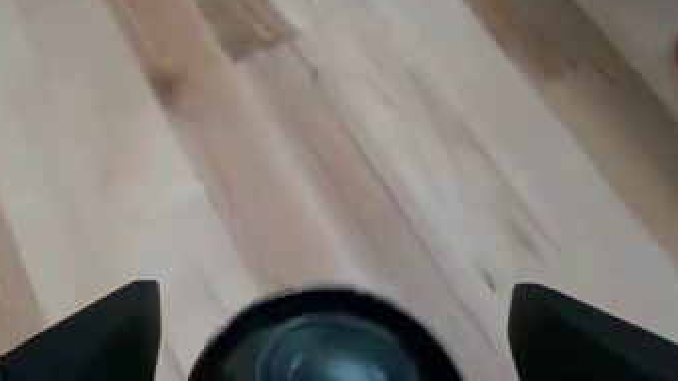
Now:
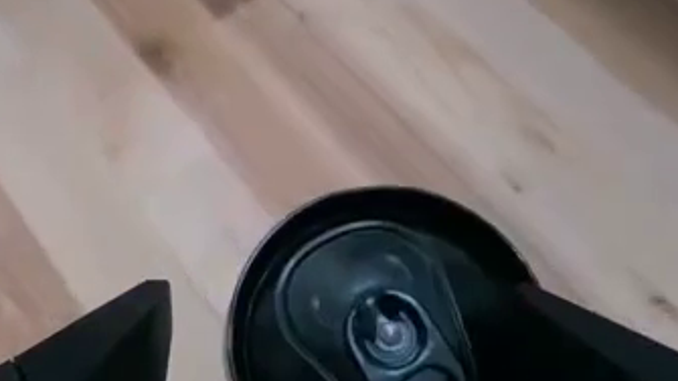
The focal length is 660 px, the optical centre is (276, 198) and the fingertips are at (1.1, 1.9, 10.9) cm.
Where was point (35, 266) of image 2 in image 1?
[12, 278]
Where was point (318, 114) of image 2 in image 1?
[312, 176]
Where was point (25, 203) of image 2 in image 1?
[15, 213]
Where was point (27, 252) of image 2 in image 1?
[7, 262]
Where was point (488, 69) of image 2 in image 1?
[487, 159]
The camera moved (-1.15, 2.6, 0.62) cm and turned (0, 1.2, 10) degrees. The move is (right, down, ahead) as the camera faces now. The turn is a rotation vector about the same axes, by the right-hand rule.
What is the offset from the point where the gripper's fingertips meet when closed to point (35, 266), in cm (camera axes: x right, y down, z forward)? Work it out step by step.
Match in image 1: (12, 278)
Lens distortion: small
Corrected for the turn = (12, 278) rotated by (0, -1.2, -10) degrees = (14, 325)
Disparity in y = 325 - 266 = 59 px
Pixels from centre = 325 - 198 = 127 px
Depth = (focal length × move down - pixels from centre × move ahead) / disparity = (660 × 2.6 - 127 × 0.62) / 59 = (1716 - 78.74) / 59 = 1637.26 / 59 = 27.8 cm
Right of the camera = (x - centre x) × depth / focal length = (35 - 276) × 27.8 / 660 = -10.2 cm
Down from the camera = (y - centre y) × depth / focal length = (266 - 198) × 27.8 / 660 = 2.9 cm
Offset = (right, down, depth) - fingertips = (-10.2, 2.9, 27.8) - (1.1, 1.9, 10.9) = (-11.3, 1.0, 16.9) cm
Would closing now pinch that exact spot? no
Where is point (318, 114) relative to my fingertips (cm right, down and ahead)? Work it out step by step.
Match in image 1: (312, 176)
Lens distortion: small
Corrected for the turn = (312, 176) rotated by (0, -1.2, -10) degrees = (294, 171)
Disparity in y = 171 - 114 = 57 px
Pixels from centre = 171 - 198 = -27 px
Depth = (focal length × move down - pixels from centre × move ahead) / disparity = (660 × 2.6 - (-27) × 0.62) / 57 = (1716 - (-16.74)) / 57 = 1732.74 / 57 = 30.4 cm
Right of the camera = (x - centre x) × depth / focal length = (318 - 276) × 30.4 / 660 = 1.9 cm
Down from the camera = (y - centre y) × depth / focal length = (114 - 198) × 30.4 / 660 = -3.9 cm
Offset = (right, down, depth) - fingertips = (1.9, -3.9, 30.4) - (1.1, 1.9, 10.9) = (0.8, -5.8, 19.5) cm
Would closing now pinch that exact spot? no
